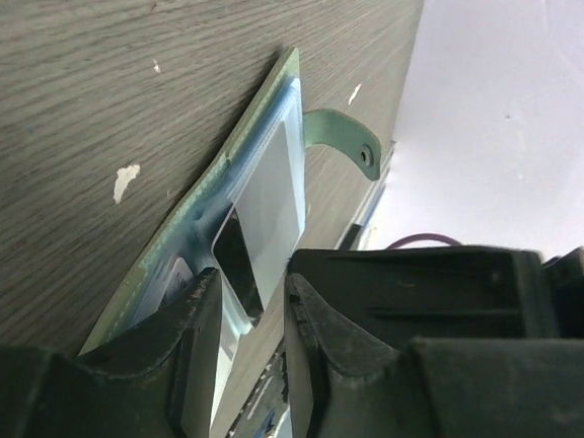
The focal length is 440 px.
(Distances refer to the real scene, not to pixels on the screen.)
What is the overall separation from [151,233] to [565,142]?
0.589 metres

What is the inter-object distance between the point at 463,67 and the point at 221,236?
1.661 ft

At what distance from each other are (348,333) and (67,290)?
60 mm

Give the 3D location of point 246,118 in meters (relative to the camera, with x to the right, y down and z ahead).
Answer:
(-0.015, -0.033, 0.145)

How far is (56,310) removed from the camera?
90 millimetres

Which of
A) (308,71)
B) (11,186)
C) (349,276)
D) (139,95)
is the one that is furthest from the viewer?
(308,71)

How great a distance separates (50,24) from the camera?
0.070 meters

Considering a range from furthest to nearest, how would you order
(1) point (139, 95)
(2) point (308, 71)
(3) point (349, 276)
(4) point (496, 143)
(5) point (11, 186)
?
(4) point (496, 143), (2) point (308, 71), (3) point (349, 276), (1) point (139, 95), (5) point (11, 186)

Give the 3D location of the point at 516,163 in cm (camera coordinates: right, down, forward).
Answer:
(29.2, -7.2, 59.6)

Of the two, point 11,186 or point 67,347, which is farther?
point 67,347

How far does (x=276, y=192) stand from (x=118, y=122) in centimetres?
9.8

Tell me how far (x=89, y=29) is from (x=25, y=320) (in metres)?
0.057

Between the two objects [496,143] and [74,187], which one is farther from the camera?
[496,143]

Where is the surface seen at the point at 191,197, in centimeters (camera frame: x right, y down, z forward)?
(-3.0, -0.6, 12.6)

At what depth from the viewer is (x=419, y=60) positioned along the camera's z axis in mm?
563

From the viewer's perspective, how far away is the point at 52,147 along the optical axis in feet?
0.253

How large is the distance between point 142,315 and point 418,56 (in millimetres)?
537

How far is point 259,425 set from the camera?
0.316 metres

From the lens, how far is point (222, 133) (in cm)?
14.0

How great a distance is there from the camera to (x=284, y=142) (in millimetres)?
178

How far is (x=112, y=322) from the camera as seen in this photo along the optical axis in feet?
0.349

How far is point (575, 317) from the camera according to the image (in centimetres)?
15.0
